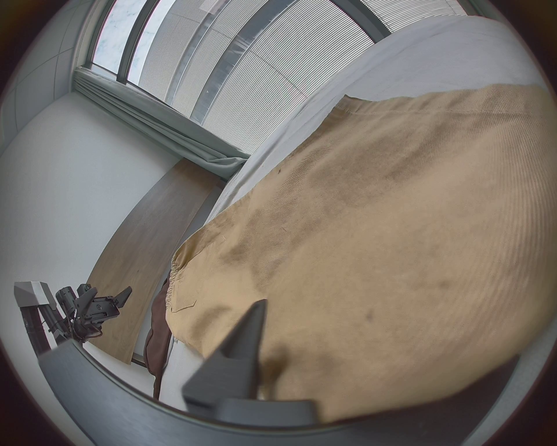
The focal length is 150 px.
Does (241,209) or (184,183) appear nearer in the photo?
(241,209)

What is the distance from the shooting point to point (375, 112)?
0.125 metres

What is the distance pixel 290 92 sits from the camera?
0.789 meters

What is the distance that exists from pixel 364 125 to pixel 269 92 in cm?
102.4

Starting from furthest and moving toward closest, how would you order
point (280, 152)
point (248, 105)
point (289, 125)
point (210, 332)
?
point (248, 105)
point (289, 125)
point (280, 152)
point (210, 332)

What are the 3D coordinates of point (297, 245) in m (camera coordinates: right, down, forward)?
(0.016, 0.018, 0.120)

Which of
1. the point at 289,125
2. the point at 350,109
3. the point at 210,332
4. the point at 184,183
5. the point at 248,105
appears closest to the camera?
the point at 210,332

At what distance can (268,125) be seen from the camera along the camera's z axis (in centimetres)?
97.1

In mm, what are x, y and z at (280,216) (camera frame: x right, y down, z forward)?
(3, -7, 150)

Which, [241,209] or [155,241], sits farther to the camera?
[155,241]

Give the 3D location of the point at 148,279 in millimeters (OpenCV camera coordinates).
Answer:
(-729, 310, 647)

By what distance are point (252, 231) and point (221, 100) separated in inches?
46.19

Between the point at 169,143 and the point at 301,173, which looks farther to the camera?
the point at 169,143

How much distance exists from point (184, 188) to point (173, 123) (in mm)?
524

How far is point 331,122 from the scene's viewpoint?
174 millimetres

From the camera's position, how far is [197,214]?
102.0 cm

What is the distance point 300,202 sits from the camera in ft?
0.464

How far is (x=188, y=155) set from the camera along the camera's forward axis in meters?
1.027

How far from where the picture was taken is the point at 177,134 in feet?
3.036

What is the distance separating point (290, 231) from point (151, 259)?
963 mm

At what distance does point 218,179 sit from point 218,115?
54.0 centimetres

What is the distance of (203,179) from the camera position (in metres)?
1.171

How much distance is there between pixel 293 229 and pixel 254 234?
5.3 cm
